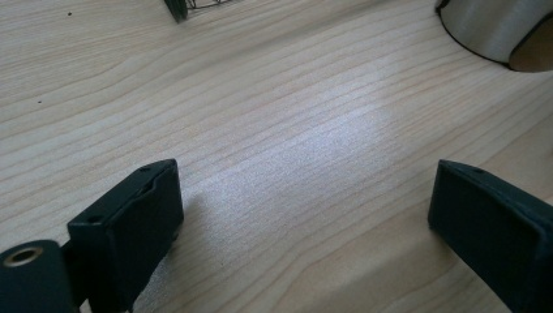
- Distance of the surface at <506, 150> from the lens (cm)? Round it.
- The surface at <506, 150> lies at roughly 11 cm from the camera.
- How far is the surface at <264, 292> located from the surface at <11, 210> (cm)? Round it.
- The segment joining the surface at <264, 292> and the surface at <11, 210> has a length of 9 cm.
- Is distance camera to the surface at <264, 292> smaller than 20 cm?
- Yes
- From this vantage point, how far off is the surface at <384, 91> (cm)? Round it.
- In camera coordinates, the surface at <384, 91> has a depth of 12 cm.
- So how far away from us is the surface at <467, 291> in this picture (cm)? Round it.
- Looking through the camera, the surface at <467, 291> is about 9 cm away.
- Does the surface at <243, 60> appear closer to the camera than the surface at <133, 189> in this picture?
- No
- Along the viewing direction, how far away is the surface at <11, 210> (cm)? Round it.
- From where the picture was taken, the surface at <11, 210> is about 10 cm away.
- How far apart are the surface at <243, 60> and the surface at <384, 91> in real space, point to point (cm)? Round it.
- Measured in 3D, the distance from the surface at <243, 60> to the surface at <384, 91> is 7 cm.
